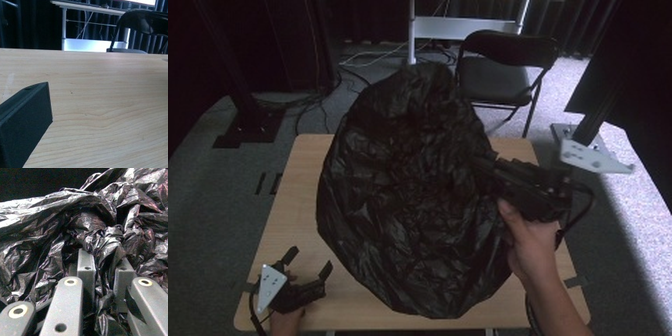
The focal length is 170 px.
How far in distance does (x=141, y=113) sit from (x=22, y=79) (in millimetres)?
222

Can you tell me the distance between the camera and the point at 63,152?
0.17 meters

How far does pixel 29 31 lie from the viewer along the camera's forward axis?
2.06 metres

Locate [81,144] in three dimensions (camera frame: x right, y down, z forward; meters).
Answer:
(-0.001, 0.065, 0.183)

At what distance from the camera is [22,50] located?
51.0 centimetres

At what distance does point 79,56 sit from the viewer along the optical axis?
0.50m

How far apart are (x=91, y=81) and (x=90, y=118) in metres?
0.12

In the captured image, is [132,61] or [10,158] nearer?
[10,158]

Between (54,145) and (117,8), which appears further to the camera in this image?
(117,8)

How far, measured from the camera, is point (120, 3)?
1.75m

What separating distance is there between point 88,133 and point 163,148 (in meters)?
0.09

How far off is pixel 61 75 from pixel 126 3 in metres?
1.71

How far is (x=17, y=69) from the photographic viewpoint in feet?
1.22

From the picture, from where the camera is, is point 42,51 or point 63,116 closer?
point 63,116

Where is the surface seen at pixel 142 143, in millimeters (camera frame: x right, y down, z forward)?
(67, 69, 184)

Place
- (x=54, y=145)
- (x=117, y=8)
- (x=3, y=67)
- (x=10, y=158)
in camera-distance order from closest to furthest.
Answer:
(x=10, y=158), (x=54, y=145), (x=3, y=67), (x=117, y=8)

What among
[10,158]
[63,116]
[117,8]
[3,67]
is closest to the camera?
[10,158]

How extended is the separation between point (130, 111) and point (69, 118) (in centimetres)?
9.0

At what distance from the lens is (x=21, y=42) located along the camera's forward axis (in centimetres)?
208.7

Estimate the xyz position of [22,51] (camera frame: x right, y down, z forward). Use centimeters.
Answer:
(-16.6, -9.1, 50.4)

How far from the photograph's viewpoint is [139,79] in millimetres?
366

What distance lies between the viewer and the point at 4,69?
1.224 ft

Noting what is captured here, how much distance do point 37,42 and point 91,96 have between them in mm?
1985
